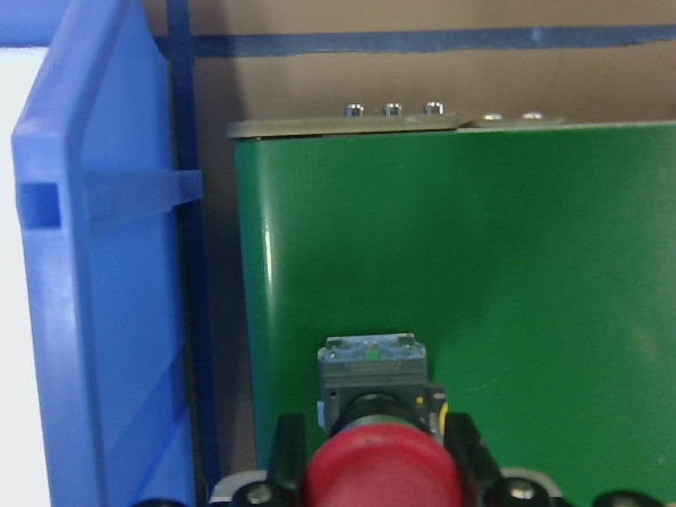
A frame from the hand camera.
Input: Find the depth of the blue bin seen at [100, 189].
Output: Maybe 137 millimetres.
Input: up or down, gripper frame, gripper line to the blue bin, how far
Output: Target offset 77 millimetres up.
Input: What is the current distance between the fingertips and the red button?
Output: The fingertips are 37 millimetres from the red button.
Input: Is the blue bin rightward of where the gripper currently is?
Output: no
